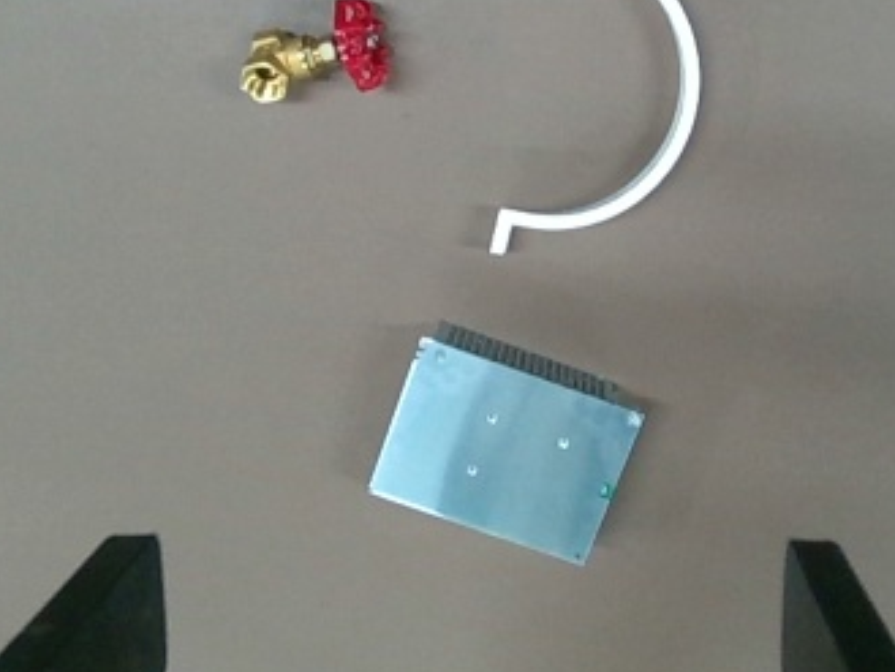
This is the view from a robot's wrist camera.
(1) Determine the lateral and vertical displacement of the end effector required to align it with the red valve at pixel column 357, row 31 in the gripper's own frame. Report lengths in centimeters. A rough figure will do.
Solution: It's 8 centimeters left and 11 centimeters up in the gripper's frame.
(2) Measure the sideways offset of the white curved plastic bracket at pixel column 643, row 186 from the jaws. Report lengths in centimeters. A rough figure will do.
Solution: It's 7 centimeters right.
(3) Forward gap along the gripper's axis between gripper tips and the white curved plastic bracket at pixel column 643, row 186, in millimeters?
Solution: It's 416 millimeters.
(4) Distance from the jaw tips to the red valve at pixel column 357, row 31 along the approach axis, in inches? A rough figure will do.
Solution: 15 inches more.
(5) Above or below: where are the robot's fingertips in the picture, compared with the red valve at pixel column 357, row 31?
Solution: The robot's fingertips appear below the red valve at pixel column 357, row 31 in the picture.
